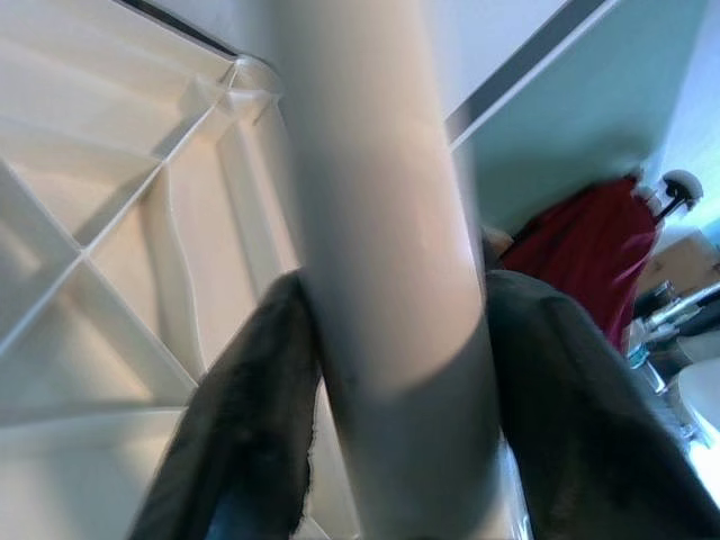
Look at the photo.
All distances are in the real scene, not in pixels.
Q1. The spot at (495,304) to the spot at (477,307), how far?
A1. 0.5 cm

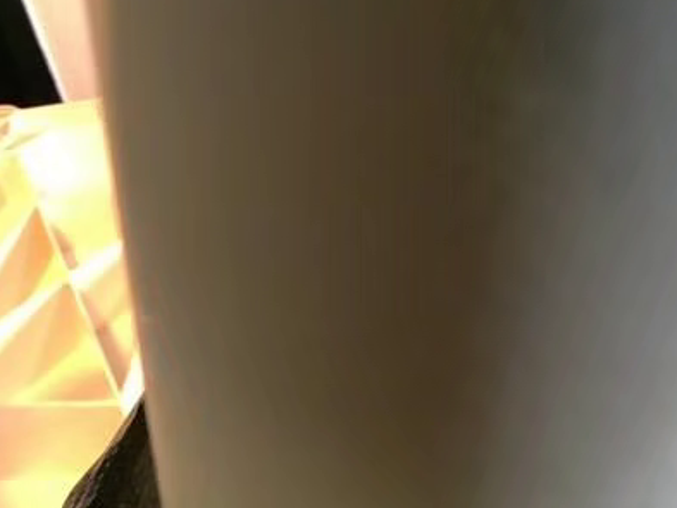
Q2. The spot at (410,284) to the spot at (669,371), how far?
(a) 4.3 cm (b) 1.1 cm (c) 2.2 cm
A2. (c) 2.2 cm

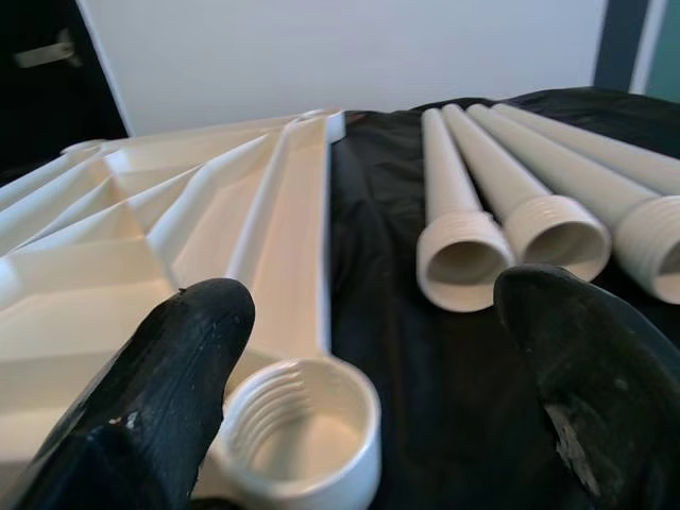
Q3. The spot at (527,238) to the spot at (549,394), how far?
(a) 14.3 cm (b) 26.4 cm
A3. (a) 14.3 cm

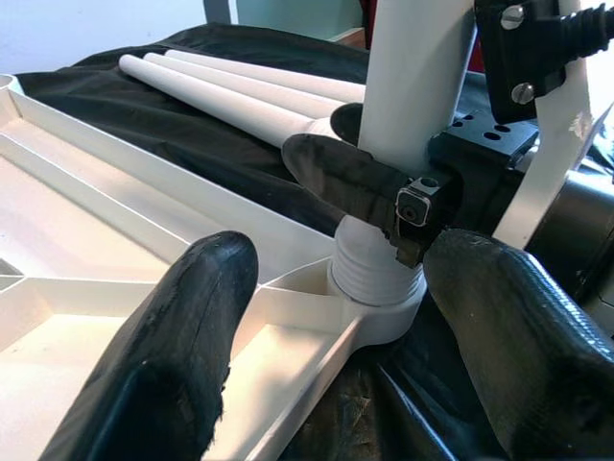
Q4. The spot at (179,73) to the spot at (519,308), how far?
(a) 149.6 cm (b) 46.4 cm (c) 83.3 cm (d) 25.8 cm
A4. (b) 46.4 cm

